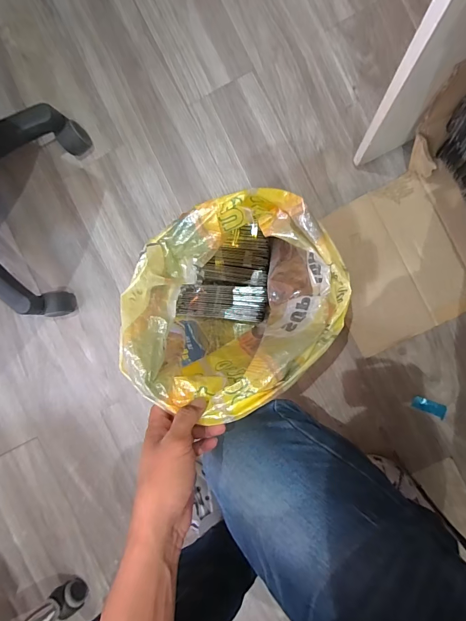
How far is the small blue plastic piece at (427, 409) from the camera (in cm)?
68.5
